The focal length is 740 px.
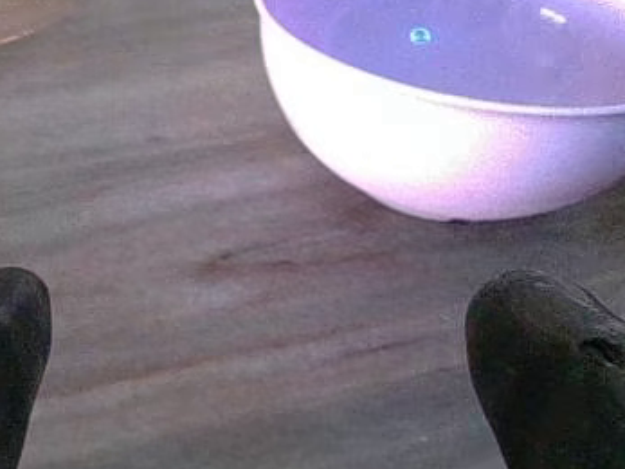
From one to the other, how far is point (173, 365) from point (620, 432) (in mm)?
137

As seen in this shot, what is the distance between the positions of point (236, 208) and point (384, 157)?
0.06m

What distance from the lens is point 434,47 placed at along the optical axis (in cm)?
28.3

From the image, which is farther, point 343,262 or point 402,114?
point 343,262

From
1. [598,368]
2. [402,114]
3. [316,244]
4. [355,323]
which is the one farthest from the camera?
[316,244]

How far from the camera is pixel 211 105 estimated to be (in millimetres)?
295

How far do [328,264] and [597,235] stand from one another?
0.09 metres

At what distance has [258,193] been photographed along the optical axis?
0.825 ft

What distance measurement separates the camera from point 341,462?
17.3 cm

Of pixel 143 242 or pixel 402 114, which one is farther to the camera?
pixel 143 242

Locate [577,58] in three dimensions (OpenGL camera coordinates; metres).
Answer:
(0.090, 0.060, -0.268)

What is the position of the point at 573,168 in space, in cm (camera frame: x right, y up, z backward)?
(6.6, 1.7, -19.8)

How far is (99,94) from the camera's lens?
29.4 centimetres

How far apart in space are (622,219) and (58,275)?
0.19 metres

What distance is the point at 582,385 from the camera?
76 mm

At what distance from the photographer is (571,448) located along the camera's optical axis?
77 millimetres

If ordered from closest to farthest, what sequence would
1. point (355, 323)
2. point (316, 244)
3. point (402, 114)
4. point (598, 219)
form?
point (402, 114) < point (355, 323) < point (316, 244) < point (598, 219)

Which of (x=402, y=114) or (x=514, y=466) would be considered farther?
(x=402, y=114)

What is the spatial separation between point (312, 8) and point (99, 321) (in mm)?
133

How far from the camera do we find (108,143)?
267mm

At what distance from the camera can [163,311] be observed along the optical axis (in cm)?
20.4

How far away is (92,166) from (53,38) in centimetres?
10.9

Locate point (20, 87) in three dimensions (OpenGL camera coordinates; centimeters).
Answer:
(-12.1, 6.1, -29.3)
